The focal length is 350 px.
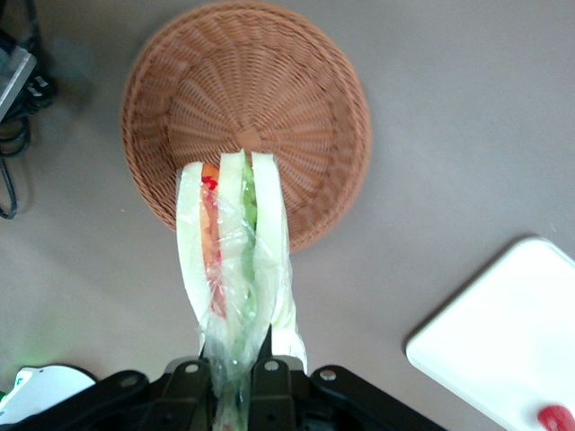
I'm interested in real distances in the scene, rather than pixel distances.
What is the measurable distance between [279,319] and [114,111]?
1.422ft

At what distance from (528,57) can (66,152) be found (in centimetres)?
60.4

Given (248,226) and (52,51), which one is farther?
(52,51)

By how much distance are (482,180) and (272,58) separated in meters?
0.308

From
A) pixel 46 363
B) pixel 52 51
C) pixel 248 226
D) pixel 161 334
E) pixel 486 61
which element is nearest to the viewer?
pixel 248 226

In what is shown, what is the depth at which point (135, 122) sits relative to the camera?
418 mm

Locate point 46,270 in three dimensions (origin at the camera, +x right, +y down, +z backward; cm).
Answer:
(-39.1, 8.1, -55.5)

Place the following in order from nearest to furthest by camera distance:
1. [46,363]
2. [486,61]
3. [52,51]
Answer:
[486,61] → [52,51] → [46,363]

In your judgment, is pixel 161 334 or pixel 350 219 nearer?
pixel 350 219

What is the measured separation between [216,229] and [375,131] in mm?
355

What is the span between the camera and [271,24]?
366 mm

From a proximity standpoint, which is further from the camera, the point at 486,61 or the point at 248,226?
the point at 486,61

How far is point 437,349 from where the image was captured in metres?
0.546

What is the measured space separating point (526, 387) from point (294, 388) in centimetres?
62.2

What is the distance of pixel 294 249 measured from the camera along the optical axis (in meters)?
0.448

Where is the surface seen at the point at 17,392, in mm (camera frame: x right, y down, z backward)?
(-458, 291, -586)

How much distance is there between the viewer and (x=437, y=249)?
492 millimetres

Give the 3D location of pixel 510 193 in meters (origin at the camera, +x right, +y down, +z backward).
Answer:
(0.292, -0.035, -0.457)

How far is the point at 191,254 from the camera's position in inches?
5.34

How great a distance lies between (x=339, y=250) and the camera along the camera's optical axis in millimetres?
504

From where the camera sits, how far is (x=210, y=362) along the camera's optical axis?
0.122 m

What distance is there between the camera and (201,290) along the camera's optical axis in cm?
13.1

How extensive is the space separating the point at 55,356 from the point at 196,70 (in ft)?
1.824
